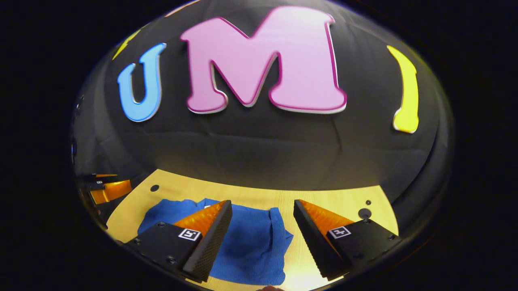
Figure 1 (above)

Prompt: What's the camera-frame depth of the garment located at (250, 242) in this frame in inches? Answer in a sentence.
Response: The garment located at (250, 242) lies at roughly 9.5 inches from the camera.

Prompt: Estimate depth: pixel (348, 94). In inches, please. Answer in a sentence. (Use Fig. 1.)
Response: The camera's distance to pixel (348, 94) comes out to 7.7 inches.

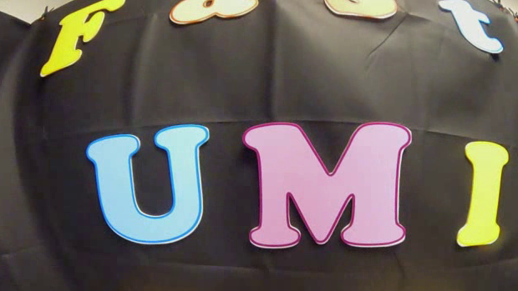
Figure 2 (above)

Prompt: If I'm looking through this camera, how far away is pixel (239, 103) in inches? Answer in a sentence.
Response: Relative to the camera, pixel (239, 103) sits at a depth of 23.1 inches.

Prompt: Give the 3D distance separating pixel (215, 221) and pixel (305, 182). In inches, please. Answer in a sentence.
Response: The direct distance between pixel (215, 221) and pixel (305, 182) works out to 9.2 inches.

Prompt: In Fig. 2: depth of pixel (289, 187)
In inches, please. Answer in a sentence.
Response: The z-distance from the camera to pixel (289, 187) is 22.2 inches.

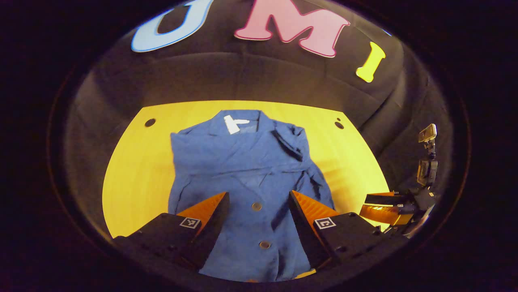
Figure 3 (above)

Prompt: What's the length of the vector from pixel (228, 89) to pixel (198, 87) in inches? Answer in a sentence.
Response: In the real scene, pixel (228, 89) and pixel (198, 87) are separated by 4.3 inches, point to point.

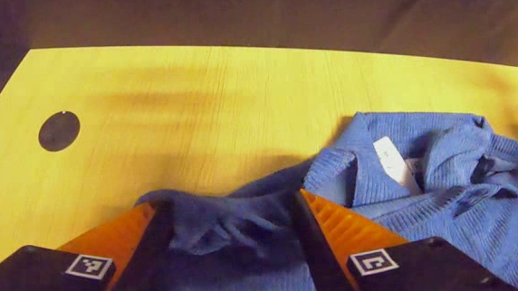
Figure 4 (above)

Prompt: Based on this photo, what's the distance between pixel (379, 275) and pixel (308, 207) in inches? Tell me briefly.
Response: Straight-line distance, pixel (379, 275) to pixel (308, 207): 2.6 inches.

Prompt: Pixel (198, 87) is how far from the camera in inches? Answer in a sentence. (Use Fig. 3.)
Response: Pixel (198, 87) appears at a camera distance of 14.3 inches.

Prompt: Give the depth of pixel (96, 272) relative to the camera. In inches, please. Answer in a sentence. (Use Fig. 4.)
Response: In camera coordinates, pixel (96, 272) has a depth of 2.8 inches.

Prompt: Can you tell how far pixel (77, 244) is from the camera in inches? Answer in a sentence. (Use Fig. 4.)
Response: The estimated depth of pixel (77, 244) from the camera is 3.6 inches.

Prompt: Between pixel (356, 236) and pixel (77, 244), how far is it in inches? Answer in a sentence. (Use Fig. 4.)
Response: The straight-line distance between pixel (77, 244) and pixel (356, 236) is 4.3 inches.

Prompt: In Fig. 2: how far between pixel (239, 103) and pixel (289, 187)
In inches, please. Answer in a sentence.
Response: Taking depth into account, pixel (239, 103) and pixel (289, 187) are 9.3 inches apart.

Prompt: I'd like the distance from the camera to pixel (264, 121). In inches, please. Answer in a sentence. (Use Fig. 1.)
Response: Seen from the camera, pixel (264, 121) lies at a depth of 11.2 inches.

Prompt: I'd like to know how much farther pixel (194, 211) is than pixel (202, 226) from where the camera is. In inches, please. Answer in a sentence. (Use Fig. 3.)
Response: The front-to-back separation from pixel (202, 226) back to pixel (194, 211) is 0.8 inches.

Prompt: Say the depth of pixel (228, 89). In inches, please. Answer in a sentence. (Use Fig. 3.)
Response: Relative to the camera, pixel (228, 89) sits at a depth of 16.0 inches.

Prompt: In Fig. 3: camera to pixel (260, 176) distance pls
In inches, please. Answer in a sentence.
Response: The camera's distance to pixel (260, 176) comes out to 11.2 inches.

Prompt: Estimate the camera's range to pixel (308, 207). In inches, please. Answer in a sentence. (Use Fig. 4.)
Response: Pixel (308, 207) appears at a camera distance of 5.5 inches.

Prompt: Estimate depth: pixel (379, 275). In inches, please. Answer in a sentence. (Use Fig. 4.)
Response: The camera sees pixel (379, 275) at a depth of 3.0 inches.

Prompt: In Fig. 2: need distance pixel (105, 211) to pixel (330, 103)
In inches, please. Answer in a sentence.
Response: The distance of pixel (105, 211) from pixel (330, 103) is about 24.8 inches.

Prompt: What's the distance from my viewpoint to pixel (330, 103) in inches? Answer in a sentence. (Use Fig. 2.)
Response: The z-distance from the camera to pixel (330, 103) is 22.3 inches.

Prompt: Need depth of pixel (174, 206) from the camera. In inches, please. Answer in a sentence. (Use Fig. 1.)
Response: Seen from the camera, pixel (174, 206) lies at a depth of 13.5 inches.

